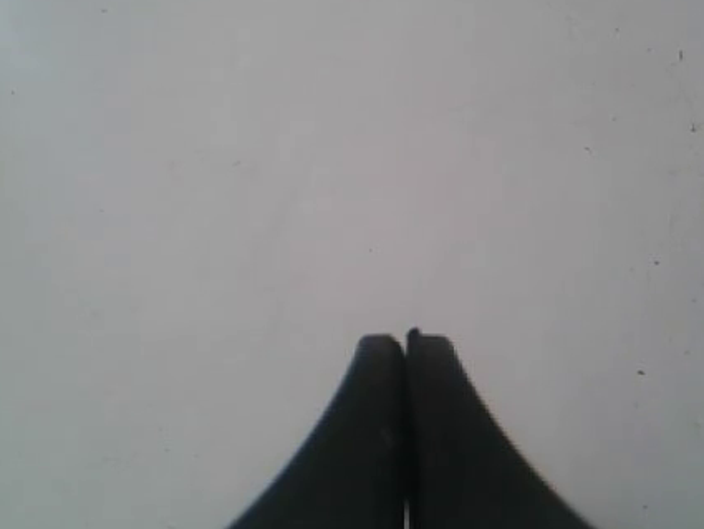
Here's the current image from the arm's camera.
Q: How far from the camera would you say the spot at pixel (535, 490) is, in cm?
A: Roughly 7.9 centimetres from the viewpoint.
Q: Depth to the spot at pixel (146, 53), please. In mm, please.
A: Its depth is about 382 millimetres.
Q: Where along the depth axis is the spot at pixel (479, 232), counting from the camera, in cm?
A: 28.2 centimetres or so.
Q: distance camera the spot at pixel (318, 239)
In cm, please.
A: Its depth is about 29.3 centimetres.
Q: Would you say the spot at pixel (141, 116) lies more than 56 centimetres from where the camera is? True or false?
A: False
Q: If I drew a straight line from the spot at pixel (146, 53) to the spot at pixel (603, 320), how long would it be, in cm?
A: About 24.6 centimetres.
